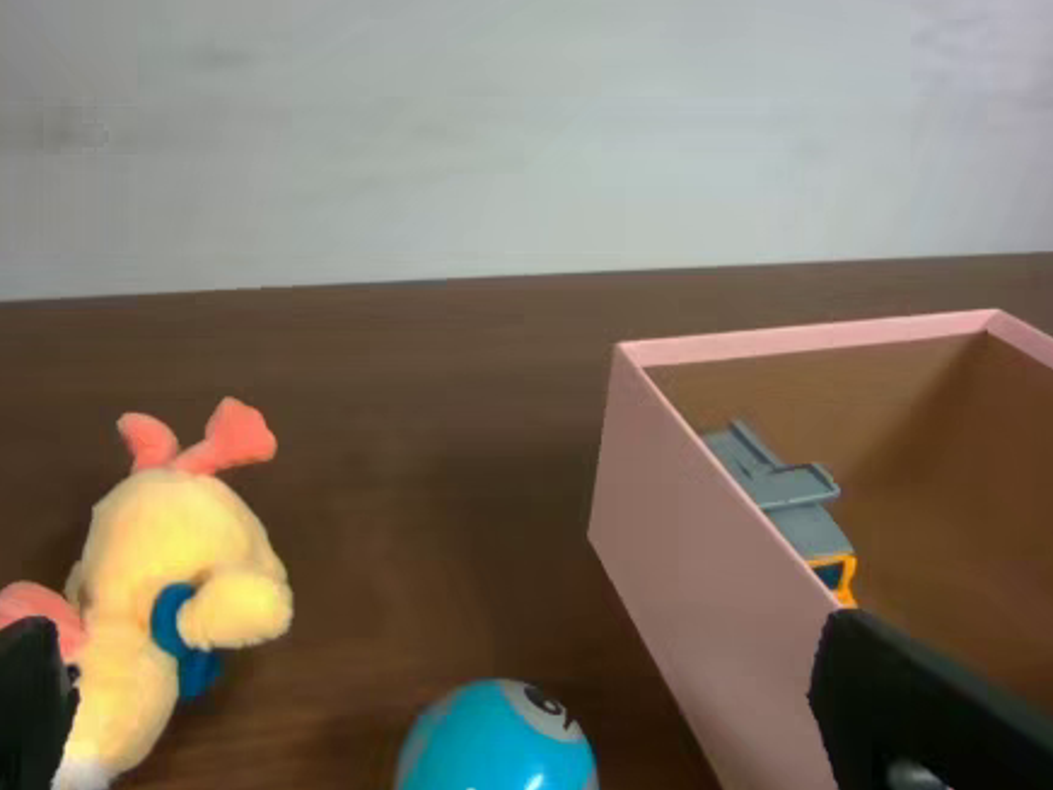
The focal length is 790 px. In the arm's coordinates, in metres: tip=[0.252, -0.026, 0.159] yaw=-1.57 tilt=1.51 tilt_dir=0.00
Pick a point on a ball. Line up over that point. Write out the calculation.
Ball: at (498, 752)
Where the gripper would land: below the image
Error right in the image ≈ 0.015 m
Error up in the image ≈ 0.066 m
Image right, in the arm's axes = (cos(yaw), sin(yaw)) = (cos(-1.57), sin(-1.57)) = (0.001, -1.000)
Image up, in the arm's axes = (-sin(yaw), cos(yaw)) = (1.000, 0.001)
Move = error right * image right + error up * image up = 0.015 * (0.001, -1.000) + 0.066 * (1.000, 0.001) = (0.066, -0.015) m
New position = tip + move = (0.252, -0.026) + (0.066, -0.015) = (0.318, -0.041) m
Length of the move = sqrt(0.066^2 + (-0.015)^2) = 0.068 m
Lined up already (within 0.02 m)? 0.068 >= 0.02, so no
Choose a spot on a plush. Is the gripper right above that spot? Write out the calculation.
Plush: at (175, 583)
Where the gripper would land: below the image
Error right in the image ≈ -0.092 m
Error up in the image ≈ 0.132 m
Image right, in the arm's axes = (cos(yaw), sin(yaw)) = (cos(-1.57), sin(-1.57)) = (0.001, -1.000)
Image up, in the arm's axes = (-sin(yaw), cos(yaw)) = (1.000, 0.001)
Move = error right * image right + error up * image up = -0.092 * (0.001, -1.000) + 0.132 * (1.000, 0.001) = (0.132, 0.092) m
New position = tip + move = (0.252, -0.026) + (0.132, 0.092) = (0.384, 0.066) m
Length of the move = sqrt(0.132^2 + 0.092^2) = 0.161 m
Lined up (within 0.02 m)? 0.161 >= 0.02, so no
